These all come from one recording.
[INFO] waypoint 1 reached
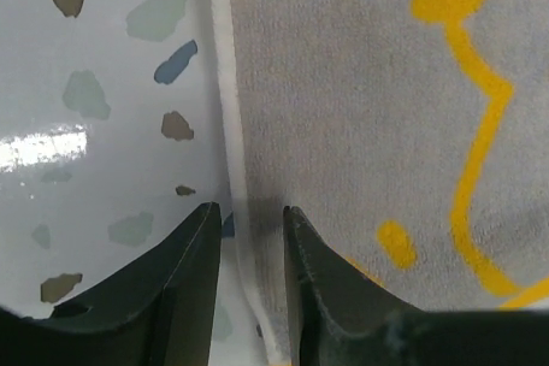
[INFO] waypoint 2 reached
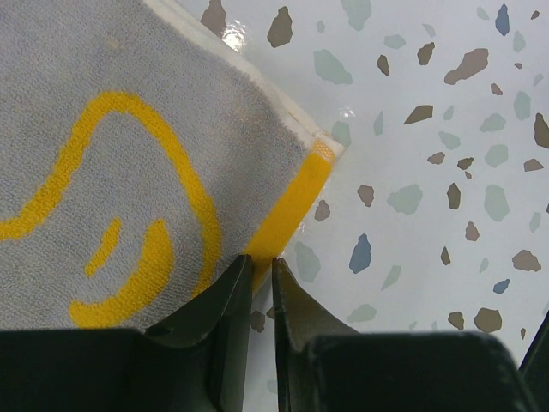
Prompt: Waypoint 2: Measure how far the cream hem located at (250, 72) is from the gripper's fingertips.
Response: 3.4 in.

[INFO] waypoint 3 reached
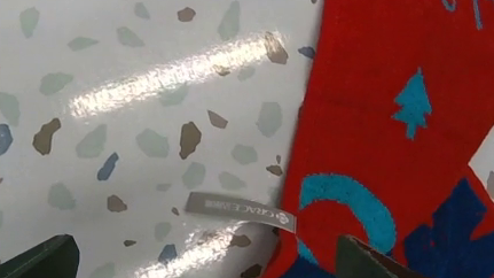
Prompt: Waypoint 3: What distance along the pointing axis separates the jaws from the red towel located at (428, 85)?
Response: 5.5 in.

